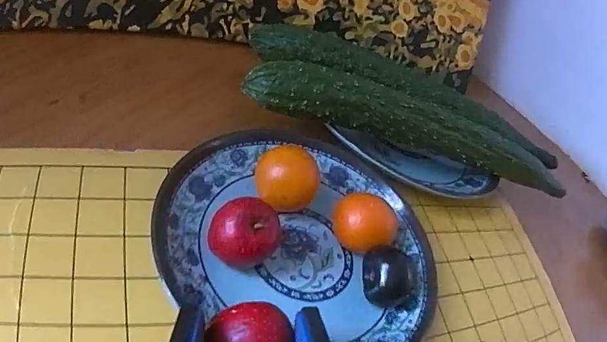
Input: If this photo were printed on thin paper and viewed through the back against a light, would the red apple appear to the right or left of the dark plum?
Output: right
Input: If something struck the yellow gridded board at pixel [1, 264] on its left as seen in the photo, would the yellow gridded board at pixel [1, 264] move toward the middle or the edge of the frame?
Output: the middle
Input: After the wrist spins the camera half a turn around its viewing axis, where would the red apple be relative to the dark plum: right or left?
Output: right
